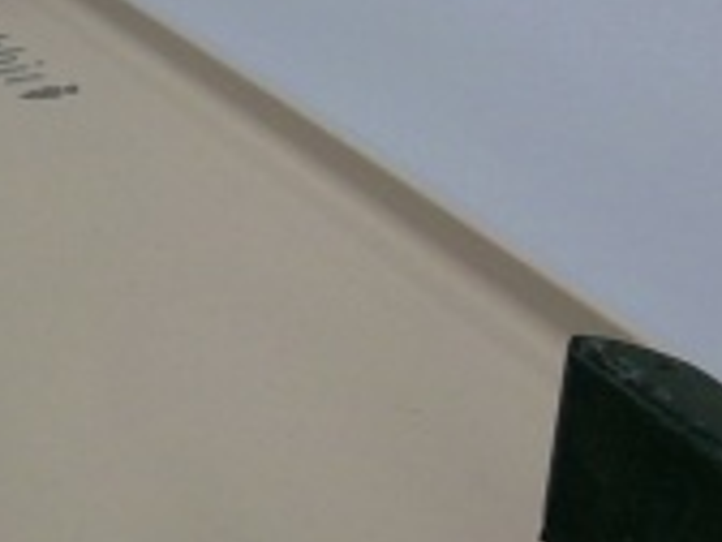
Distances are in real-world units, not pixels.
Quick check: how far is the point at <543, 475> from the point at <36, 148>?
184 mm
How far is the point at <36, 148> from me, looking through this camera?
291 mm
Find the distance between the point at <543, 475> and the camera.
212 mm
